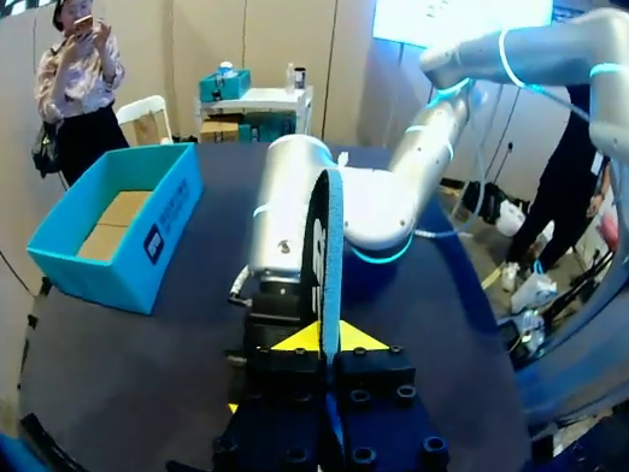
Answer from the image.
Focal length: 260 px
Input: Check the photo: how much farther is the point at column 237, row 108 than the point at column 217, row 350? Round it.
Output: 122 cm
